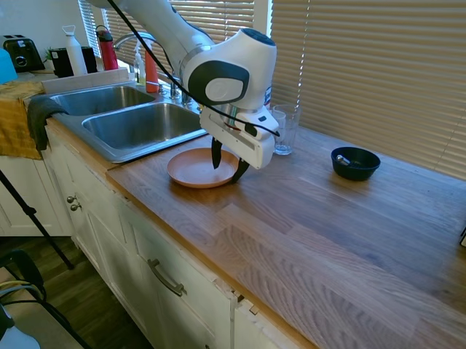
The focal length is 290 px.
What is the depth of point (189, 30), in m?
0.525
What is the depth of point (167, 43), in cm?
52.6
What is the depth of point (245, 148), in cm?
61.9
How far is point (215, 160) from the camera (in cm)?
72.4
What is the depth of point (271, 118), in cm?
59.1
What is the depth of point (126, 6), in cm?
43.0
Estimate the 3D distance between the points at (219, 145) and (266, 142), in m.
0.153
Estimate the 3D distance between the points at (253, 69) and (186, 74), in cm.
11.6
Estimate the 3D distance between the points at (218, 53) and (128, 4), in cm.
14.8
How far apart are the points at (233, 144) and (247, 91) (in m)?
0.148
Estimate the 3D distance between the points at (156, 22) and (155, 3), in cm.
3.0
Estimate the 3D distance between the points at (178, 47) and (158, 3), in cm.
7.4
